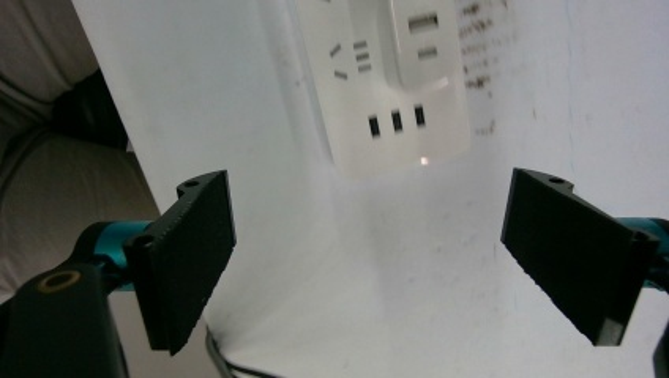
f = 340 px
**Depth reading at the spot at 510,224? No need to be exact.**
About 109 millimetres.

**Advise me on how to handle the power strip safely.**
Hold it by its outer casing, keep it dry, and don't poke anything conductive into its slots.

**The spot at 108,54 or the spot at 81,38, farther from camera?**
The spot at 81,38 is farther.

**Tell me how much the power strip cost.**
I can't tell the power strip's price from the photo.

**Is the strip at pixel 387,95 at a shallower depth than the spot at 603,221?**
no

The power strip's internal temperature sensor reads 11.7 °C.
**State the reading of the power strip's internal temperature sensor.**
11.7 °C

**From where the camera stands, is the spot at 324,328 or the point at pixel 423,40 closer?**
I'd say the point at pixel 423,40.

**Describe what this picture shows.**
A white power strip with a white adapter attached lies on a marked white surface, with two black gripper fingers on either side and beige fabric at the left.

